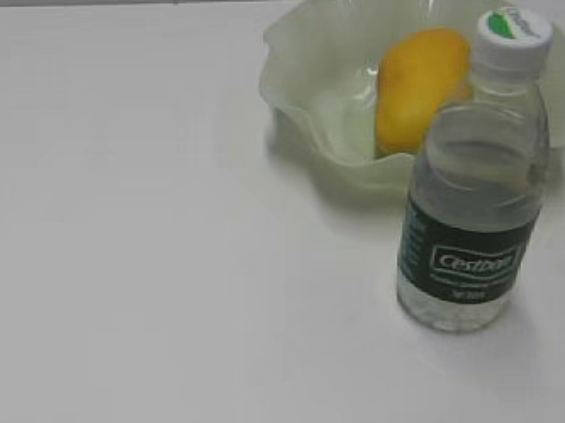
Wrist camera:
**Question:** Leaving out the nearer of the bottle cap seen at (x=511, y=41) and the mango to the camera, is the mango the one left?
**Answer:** yes

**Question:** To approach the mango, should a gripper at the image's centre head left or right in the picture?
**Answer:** right

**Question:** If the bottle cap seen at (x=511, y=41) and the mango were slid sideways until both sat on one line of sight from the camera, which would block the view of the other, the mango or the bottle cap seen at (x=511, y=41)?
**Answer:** the bottle cap

